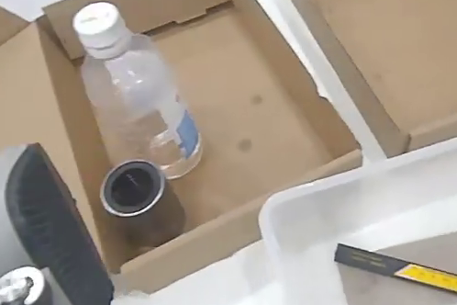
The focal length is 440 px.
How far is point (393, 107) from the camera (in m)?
0.453
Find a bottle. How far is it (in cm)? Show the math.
Position in the image: (143, 119)
Endpoints: (95, 108), (172, 74)
Apparent size = √((172 - 95)² + (108 - 74)²) = 84 px
Physical size ≈ 6.3 cm
Depth = focal length · physical size / apparent size = 440 · 6.3 / 84 = 33.0 cm
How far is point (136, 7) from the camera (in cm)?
50.3
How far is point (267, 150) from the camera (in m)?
0.439
